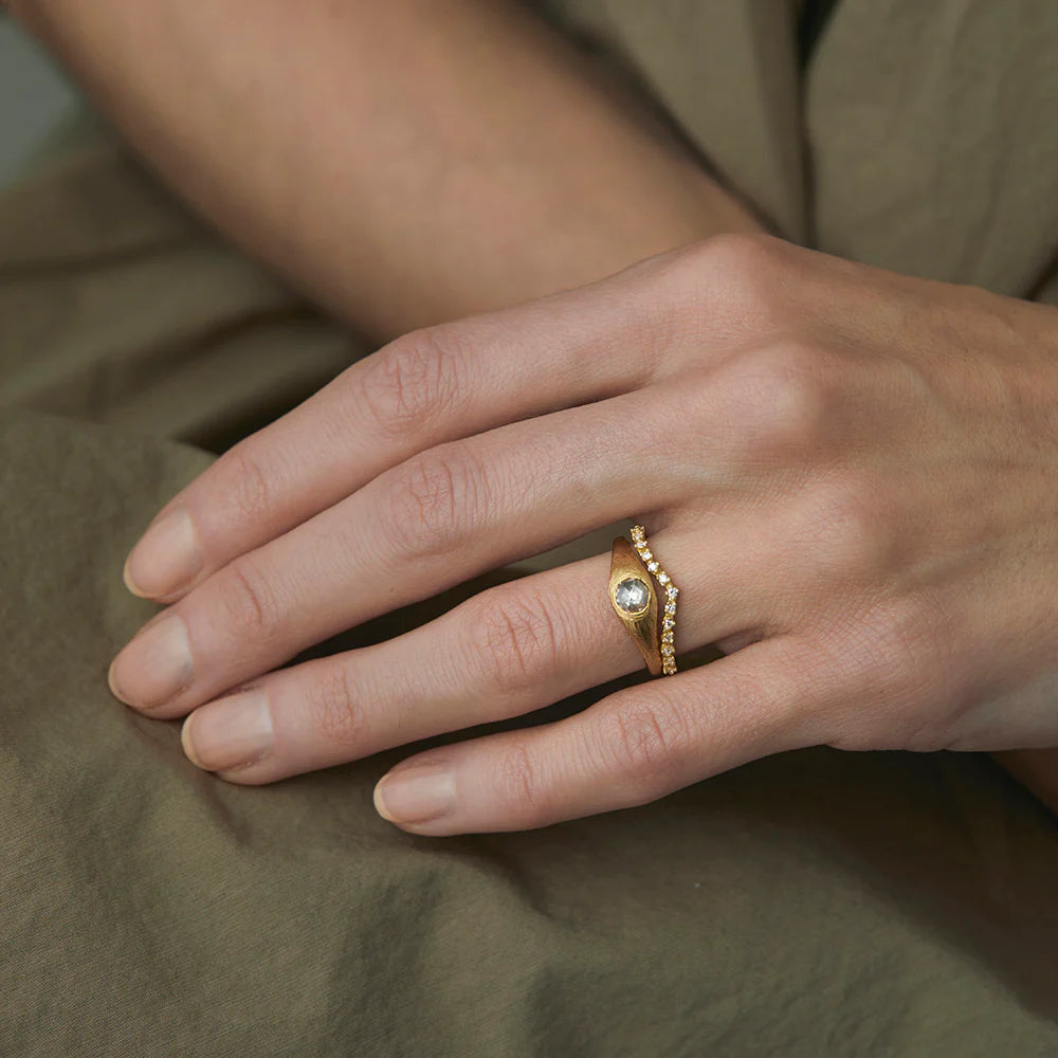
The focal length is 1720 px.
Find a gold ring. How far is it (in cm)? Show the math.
Pixel: (644, 601)
Endpoints: (633, 527), (666, 675)
Size in the image = √((666 - 633)² + (675 - 527)²) = 152 px
True size ≈ 1.9 cm
Depth = focal length · true size / size in the image = 1720 · 1.9 / 152 = 21.5 cm
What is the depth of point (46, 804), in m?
0.201
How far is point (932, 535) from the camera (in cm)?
22.1
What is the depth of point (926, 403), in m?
0.227
